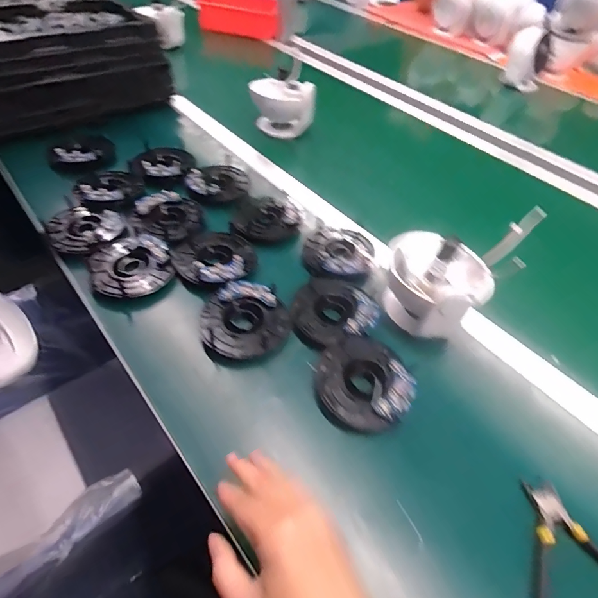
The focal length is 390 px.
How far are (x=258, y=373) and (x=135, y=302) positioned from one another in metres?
0.182

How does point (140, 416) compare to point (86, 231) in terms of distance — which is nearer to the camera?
point (86, 231)

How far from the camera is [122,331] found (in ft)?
1.548

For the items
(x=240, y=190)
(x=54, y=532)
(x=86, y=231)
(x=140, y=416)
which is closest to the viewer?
(x=54, y=532)

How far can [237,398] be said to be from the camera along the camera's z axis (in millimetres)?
423

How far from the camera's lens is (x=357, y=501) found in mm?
364

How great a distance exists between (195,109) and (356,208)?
41.1 centimetres

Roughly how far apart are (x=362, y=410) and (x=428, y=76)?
1465mm

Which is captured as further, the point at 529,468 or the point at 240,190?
the point at 240,190

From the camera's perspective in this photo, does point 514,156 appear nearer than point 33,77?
No

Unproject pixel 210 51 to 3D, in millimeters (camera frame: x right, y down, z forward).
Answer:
(-257, -722, 1145)

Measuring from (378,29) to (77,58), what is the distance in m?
1.214

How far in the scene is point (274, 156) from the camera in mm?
838

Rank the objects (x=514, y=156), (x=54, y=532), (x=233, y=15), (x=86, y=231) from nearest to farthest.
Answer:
(x=54, y=532) < (x=86, y=231) < (x=514, y=156) < (x=233, y=15)

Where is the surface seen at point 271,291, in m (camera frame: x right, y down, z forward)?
(-0.034, -0.009, 0.474)

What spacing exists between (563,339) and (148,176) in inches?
42.29

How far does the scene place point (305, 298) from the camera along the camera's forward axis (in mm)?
488

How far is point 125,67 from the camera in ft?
2.355

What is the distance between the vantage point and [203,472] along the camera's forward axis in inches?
15.13

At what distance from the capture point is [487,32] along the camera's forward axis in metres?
1.271

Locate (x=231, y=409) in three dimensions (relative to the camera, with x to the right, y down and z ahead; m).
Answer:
(-0.072, 0.117, 0.417)

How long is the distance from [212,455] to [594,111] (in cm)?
145.4

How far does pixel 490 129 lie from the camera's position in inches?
34.59
